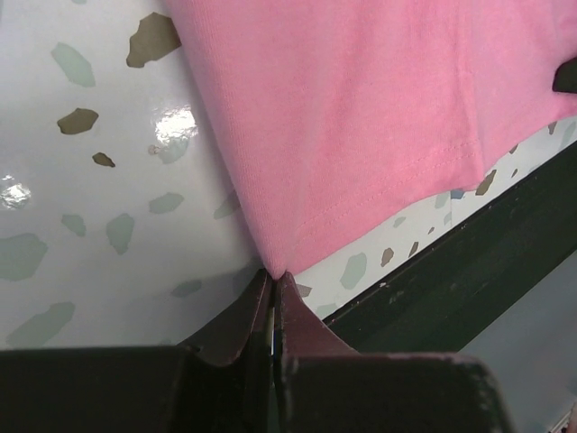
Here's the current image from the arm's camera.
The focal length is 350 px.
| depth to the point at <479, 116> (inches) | 6.8 |
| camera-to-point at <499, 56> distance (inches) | 6.5 |
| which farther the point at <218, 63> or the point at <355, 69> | point at <355, 69> |
